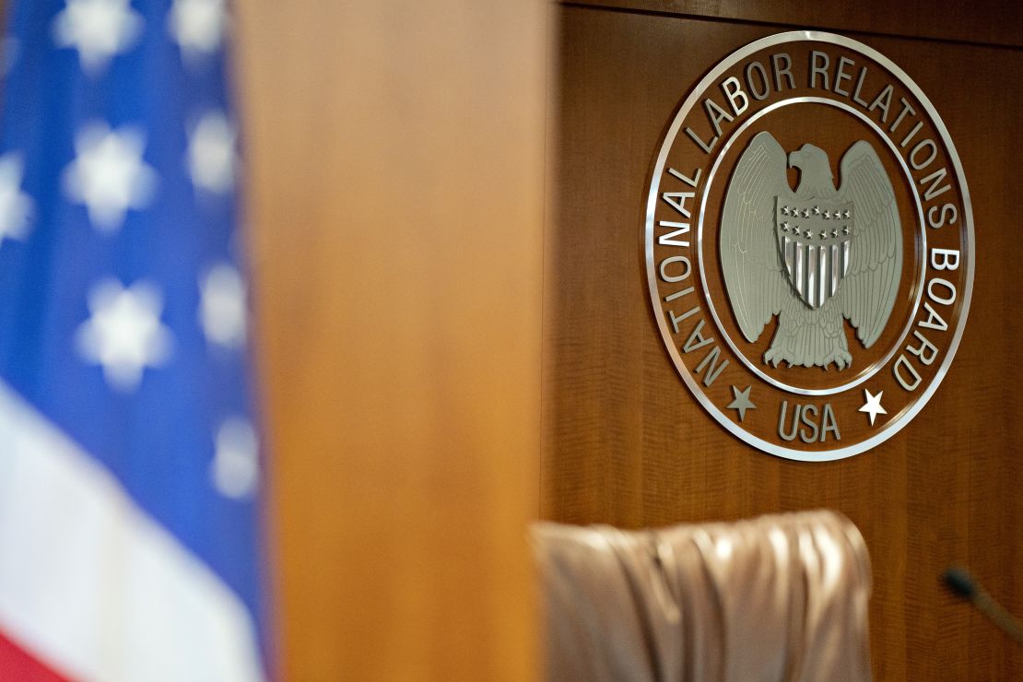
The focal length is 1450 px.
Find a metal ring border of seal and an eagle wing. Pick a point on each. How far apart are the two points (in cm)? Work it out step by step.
Metal ring border of seal: at (969, 245), depth ≈ 280.0 cm
Eagle wing: at (754, 234), depth ≈ 266.9 cm
Offset across the image ≈ 43.7 cm
Depth offset = 280.0 − 266.9 = 13.1 cm
Straight-line distance = √(offset across the image² + depth offset²) = √(43.7² + 13.1²) = 45.6 cm
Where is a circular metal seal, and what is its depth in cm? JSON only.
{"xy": [810, 245], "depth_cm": 268.8}
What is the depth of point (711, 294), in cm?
265.5
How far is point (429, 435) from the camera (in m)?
1.537
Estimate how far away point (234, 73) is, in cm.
151.1
